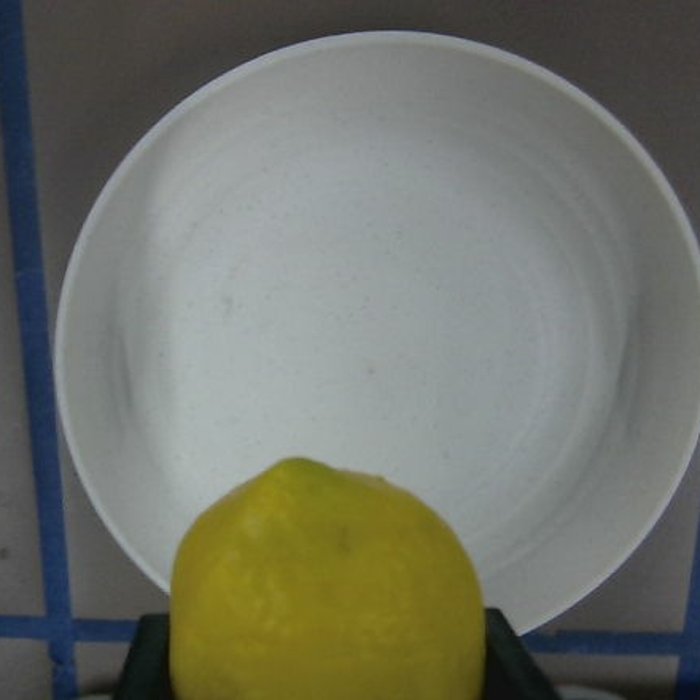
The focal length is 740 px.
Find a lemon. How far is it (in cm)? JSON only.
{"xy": [326, 645], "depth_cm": 11.7}
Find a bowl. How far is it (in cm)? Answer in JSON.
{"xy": [385, 255], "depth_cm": 23.8}
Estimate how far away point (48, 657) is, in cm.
28.6
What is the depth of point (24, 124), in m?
0.24
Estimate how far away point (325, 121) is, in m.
0.23
